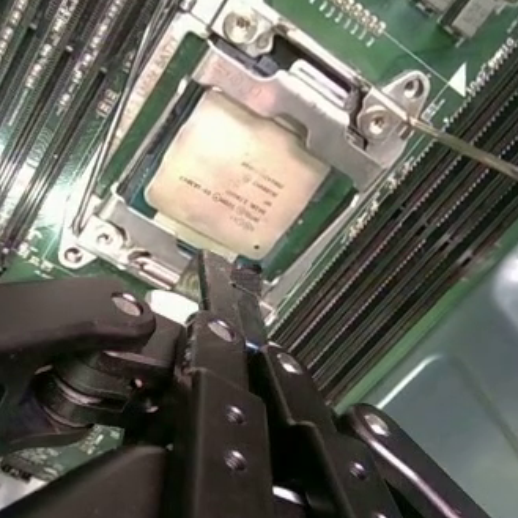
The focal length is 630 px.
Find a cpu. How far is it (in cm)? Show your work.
Location: (240, 185)
Endpoints: (171, 141), (293, 222)
Span in pixels = √((293 - 171)² + (222 - 141)²) = 146 px
Real span ≈ 4.3 cm
Depth = focal length × real span / span in pixels = 630 × 4.3 / 146 = 18.6 cm
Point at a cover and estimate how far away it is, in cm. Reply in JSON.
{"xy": [287, 90], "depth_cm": 16.3}
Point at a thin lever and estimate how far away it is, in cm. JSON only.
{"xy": [509, 167], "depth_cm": 13.4}
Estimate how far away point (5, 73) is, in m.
0.16
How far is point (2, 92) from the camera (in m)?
0.17
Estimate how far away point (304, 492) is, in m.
0.10
